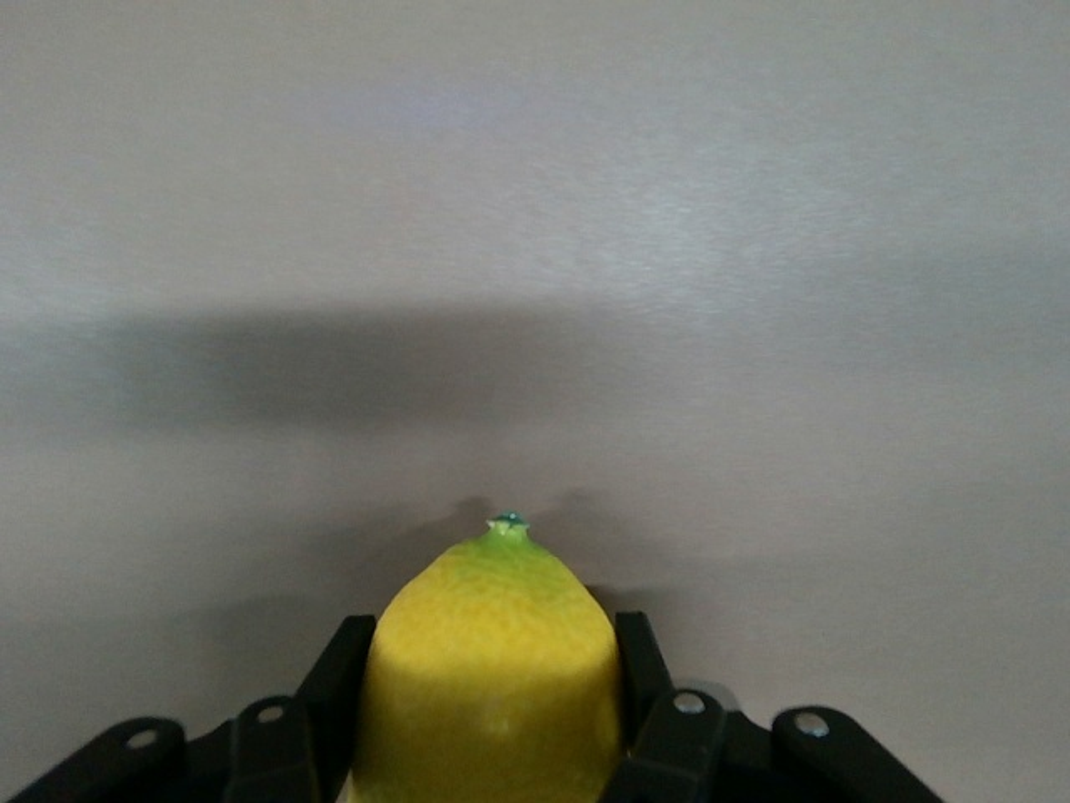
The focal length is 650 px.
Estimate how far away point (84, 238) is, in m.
0.152
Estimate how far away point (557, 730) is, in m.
0.116
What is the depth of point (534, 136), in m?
0.150
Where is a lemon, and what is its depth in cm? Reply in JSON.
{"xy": [492, 686], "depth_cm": 11.7}
